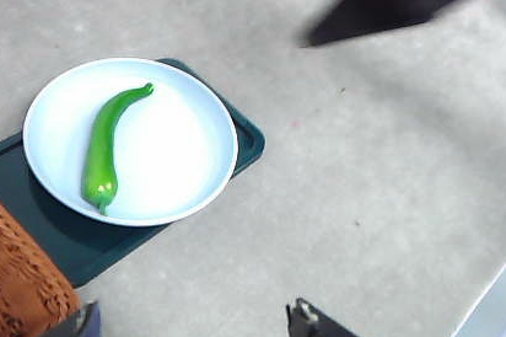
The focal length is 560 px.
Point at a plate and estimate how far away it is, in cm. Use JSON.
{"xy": [176, 138], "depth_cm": 56.7}
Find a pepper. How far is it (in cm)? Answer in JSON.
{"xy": [98, 183], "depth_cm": 49.3}
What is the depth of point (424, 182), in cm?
59.0
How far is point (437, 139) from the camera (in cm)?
62.8
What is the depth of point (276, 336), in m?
0.469
